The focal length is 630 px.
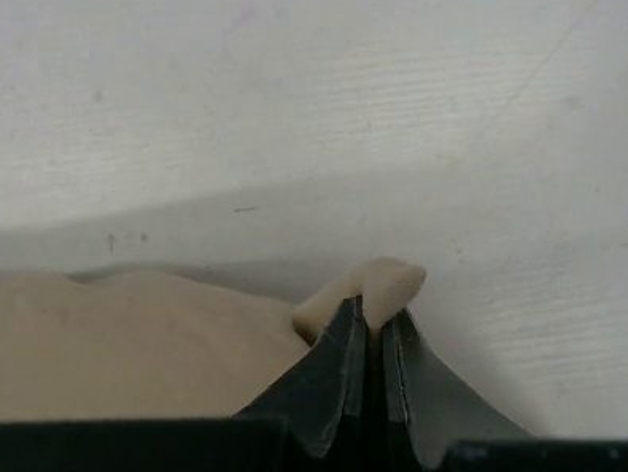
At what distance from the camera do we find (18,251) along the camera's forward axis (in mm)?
299

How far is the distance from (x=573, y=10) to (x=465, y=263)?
119 millimetres

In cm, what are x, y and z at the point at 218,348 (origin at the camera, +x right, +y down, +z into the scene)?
(-4.1, 5.0, 28.1)

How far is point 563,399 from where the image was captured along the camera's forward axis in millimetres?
273

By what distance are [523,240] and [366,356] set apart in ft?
0.585

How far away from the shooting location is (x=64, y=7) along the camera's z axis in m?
0.286

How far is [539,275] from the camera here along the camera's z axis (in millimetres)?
270

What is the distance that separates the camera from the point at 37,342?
29.1 centimetres

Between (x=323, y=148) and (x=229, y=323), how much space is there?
0.087 m

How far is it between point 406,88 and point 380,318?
16.2cm

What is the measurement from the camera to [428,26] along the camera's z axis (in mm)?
267

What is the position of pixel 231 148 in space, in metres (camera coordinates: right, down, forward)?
(-0.036, -0.039, 0.282)

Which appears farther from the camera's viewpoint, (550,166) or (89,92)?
(89,92)

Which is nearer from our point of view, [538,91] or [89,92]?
[538,91]

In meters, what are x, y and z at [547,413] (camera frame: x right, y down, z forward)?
(0.106, 0.081, 0.275)

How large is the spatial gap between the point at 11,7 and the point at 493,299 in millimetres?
249

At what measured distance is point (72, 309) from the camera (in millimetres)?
288

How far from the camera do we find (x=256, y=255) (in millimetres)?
285

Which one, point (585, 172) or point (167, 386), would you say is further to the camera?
point (167, 386)

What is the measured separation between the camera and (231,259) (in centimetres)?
28.7

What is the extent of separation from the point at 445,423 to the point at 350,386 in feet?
0.066
